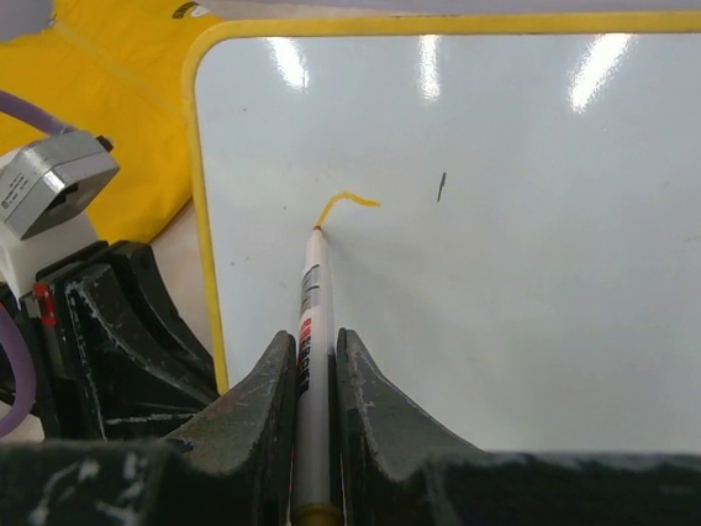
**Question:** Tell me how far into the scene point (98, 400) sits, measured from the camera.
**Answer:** 0.250 m

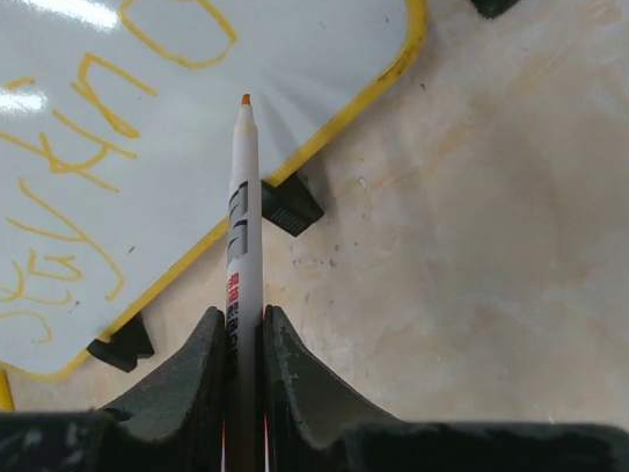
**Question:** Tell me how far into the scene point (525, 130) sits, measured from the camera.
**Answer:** 0.192 m

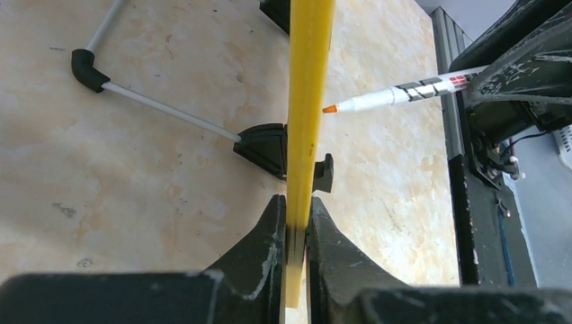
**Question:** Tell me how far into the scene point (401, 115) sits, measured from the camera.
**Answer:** 0.429 m

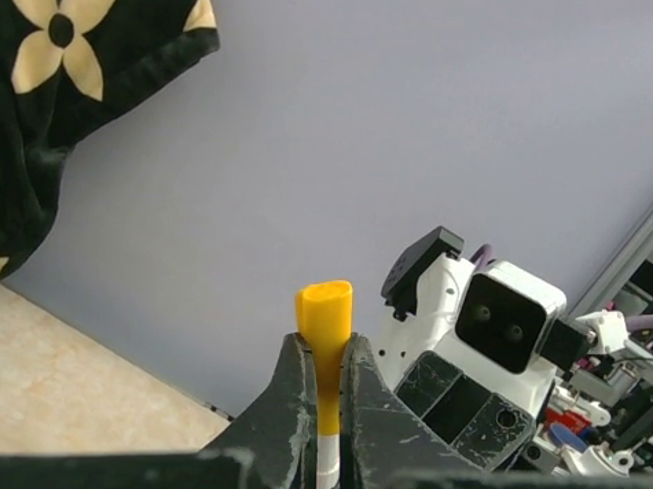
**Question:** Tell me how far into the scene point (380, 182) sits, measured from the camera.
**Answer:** 0.839 m

